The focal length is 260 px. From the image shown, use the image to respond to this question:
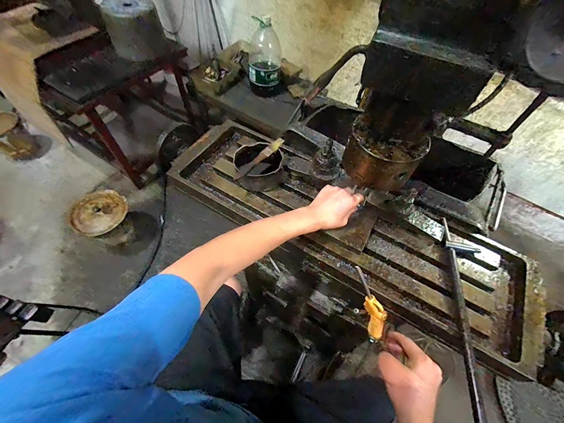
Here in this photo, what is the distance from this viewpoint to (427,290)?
19.11 inches

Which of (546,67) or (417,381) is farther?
(417,381)

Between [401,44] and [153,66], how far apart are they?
1467 millimetres

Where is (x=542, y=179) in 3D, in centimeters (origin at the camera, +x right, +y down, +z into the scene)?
(140.3, -17.4, 137.3)

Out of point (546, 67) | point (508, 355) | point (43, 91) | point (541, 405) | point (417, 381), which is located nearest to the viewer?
point (546, 67)

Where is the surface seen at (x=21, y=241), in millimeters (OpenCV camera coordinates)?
(-1396, 161, 1367)

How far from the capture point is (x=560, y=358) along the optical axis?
487 mm

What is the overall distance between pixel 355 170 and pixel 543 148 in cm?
147.0

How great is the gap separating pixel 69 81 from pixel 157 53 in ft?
1.45

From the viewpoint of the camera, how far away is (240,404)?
51.7 cm

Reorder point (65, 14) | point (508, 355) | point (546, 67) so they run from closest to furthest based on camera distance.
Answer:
point (546, 67) → point (508, 355) → point (65, 14)

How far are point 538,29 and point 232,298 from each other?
69.5 centimetres

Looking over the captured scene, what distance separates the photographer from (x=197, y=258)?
0.34 meters

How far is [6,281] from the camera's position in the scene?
4.234 ft

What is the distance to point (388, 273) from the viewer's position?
49.6 cm

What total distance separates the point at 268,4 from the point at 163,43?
0.74 m

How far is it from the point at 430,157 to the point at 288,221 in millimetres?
566

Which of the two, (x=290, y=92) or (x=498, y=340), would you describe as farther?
(x=290, y=92)

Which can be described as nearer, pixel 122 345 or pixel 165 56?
pixel 122 345

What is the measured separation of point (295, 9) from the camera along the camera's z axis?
1460 mm

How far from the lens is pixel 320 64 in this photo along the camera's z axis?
1.65 m

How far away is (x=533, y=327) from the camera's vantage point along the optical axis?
0.46 m

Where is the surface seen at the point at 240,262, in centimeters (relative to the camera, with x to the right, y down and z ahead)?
(-6.1, 7.4, 37.3)
